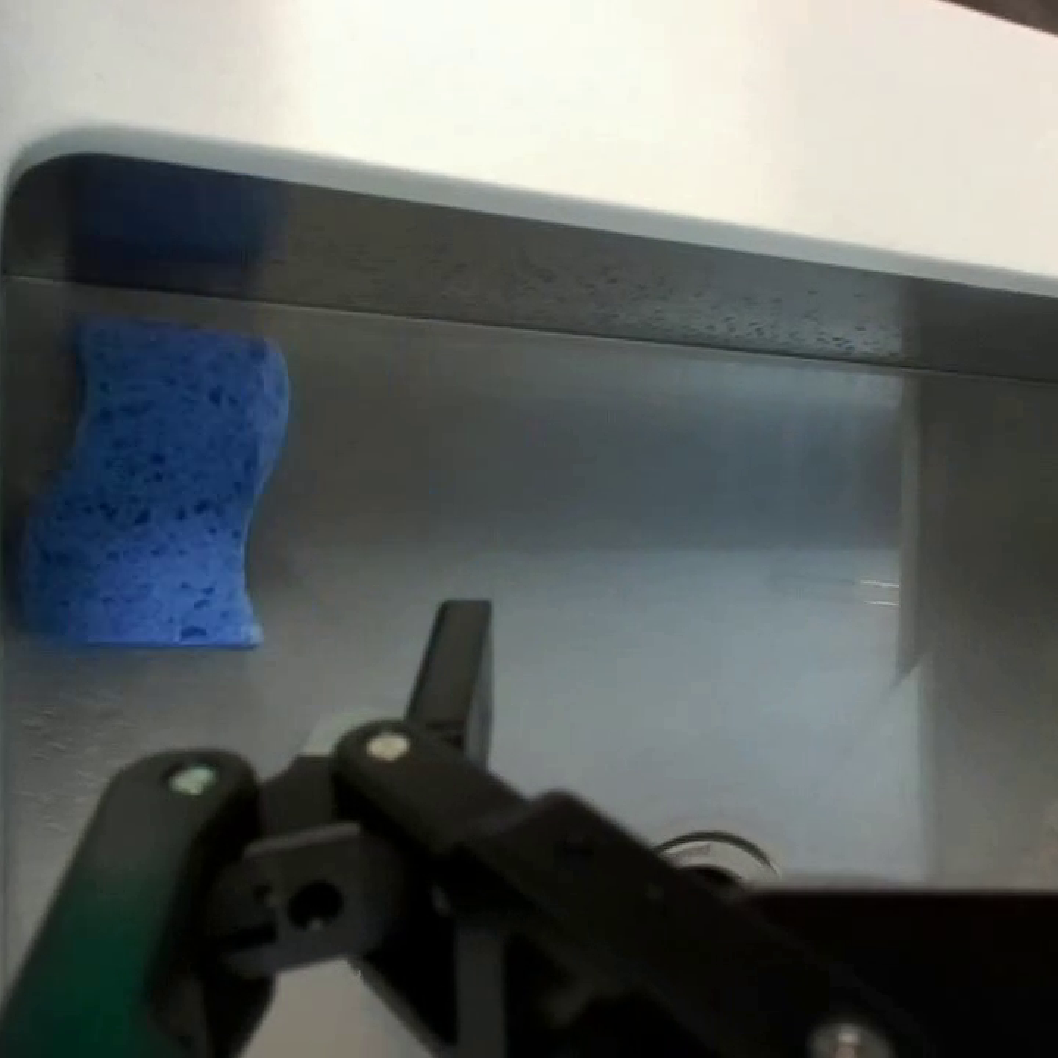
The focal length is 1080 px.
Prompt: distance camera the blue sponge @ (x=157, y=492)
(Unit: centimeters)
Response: 37.2 centimeters.

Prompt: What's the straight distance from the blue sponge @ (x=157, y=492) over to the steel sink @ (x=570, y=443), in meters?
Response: 0.175 meters.

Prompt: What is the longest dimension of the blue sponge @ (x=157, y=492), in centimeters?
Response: 11.3 centimeters.

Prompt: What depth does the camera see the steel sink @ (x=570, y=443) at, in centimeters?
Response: 47.2 centimeters.

